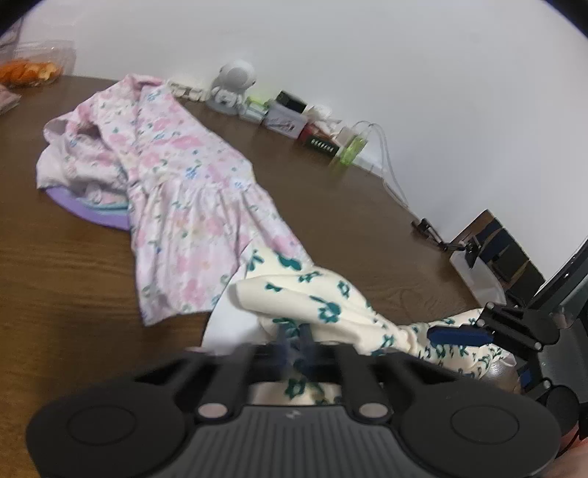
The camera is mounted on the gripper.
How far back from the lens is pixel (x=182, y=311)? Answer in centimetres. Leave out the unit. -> 16.6
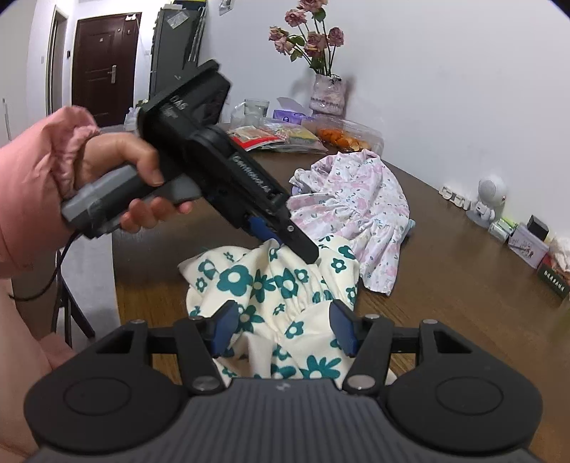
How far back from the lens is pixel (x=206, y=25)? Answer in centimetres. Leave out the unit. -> 220.1
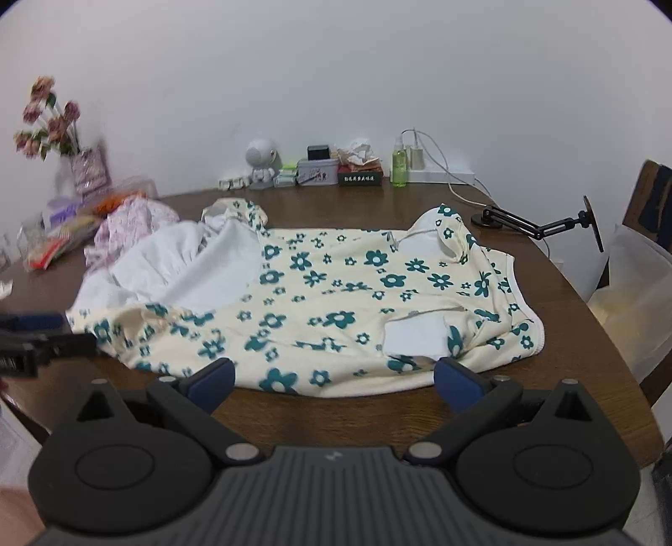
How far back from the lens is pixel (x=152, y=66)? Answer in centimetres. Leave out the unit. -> 65.5
